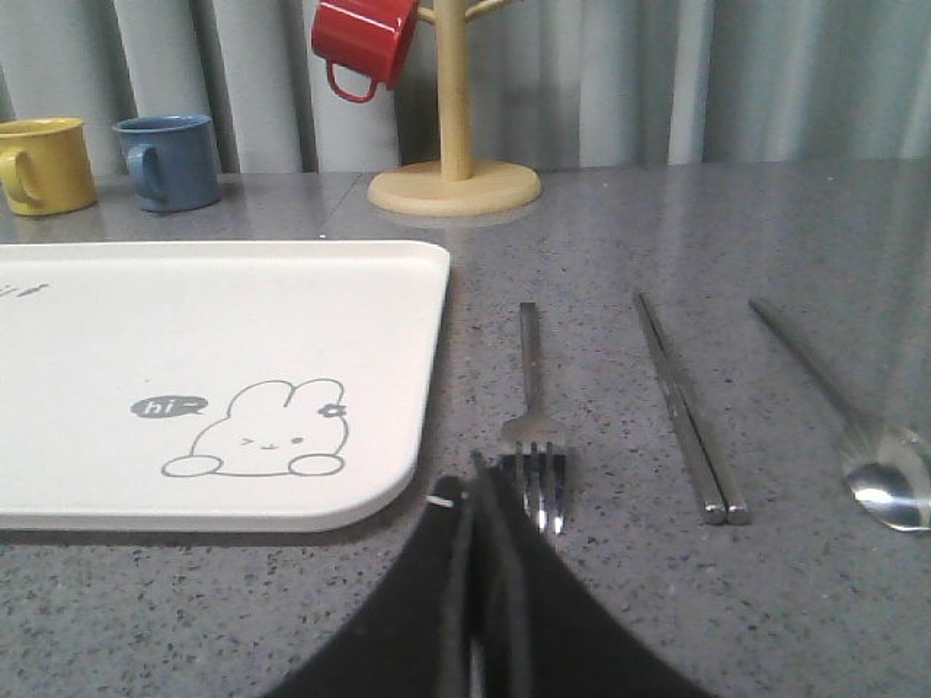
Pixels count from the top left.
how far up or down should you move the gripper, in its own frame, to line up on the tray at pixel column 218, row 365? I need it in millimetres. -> down 62mm
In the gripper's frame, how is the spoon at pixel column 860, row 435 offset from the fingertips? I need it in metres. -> right 0.147m, down 0.061m and forward 0.145m
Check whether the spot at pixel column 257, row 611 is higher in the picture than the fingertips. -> nope
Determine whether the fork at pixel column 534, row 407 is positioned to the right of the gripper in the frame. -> yep
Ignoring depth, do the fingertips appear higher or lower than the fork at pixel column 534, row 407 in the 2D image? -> lower
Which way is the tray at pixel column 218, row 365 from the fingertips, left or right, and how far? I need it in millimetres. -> left 118mm
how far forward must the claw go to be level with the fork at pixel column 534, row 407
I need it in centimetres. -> 16.4cm
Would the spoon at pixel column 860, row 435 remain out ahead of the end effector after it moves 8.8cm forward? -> yep
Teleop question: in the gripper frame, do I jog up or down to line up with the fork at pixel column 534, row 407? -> down
